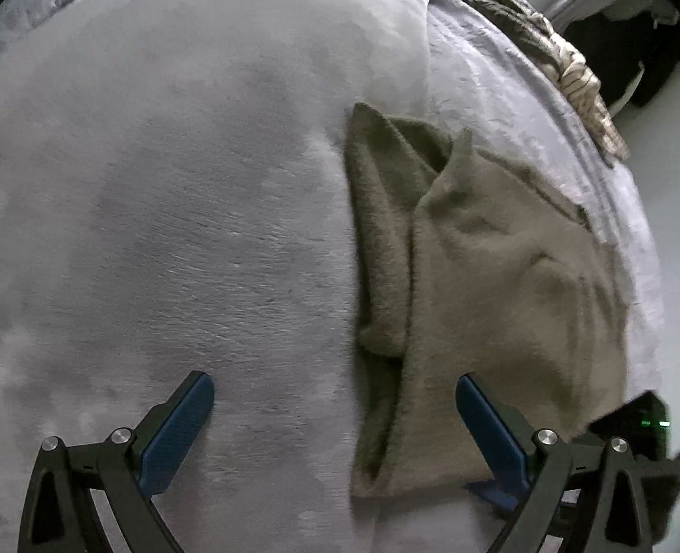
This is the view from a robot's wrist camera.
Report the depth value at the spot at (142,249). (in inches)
4.4in
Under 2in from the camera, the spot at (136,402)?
No
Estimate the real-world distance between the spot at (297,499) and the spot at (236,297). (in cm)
9.7cm
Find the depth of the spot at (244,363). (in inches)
4.5in
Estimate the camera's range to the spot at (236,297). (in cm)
12.0cm
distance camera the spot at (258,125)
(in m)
0.139m
